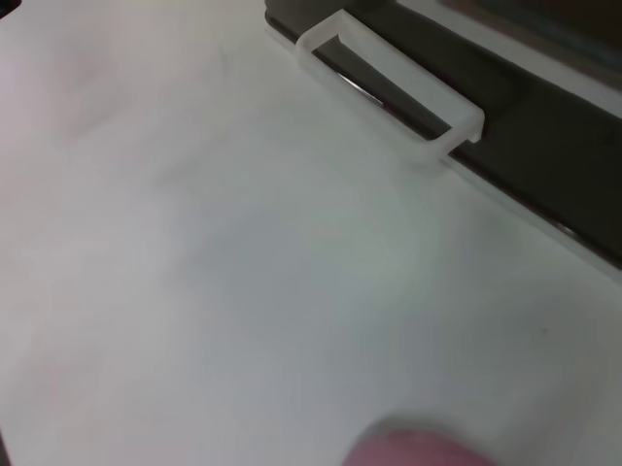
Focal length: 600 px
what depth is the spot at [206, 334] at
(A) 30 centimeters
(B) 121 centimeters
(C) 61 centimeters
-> A
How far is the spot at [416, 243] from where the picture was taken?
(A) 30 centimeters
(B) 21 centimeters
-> A
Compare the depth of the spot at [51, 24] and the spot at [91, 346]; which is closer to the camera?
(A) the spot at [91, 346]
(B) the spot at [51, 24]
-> A
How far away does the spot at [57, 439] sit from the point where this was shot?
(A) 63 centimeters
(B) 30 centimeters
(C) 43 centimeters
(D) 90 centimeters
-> B
